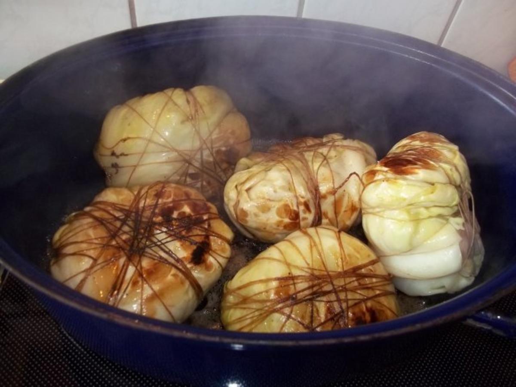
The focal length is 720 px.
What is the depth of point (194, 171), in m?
0.488
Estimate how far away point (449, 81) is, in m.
0.468
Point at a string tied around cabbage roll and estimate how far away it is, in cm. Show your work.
Pixel: (143, 250)
Edge pixels: (53, 252), (230, 248)
Size in pixels = √((230 - 53)² + (252 - 248)²) = 177 px
Real size ≈ 10.5 cm
Depth = focal length × real size / size in pixels = 720 × 10.5 / 177 = 42.7 cm
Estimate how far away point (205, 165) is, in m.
0.491
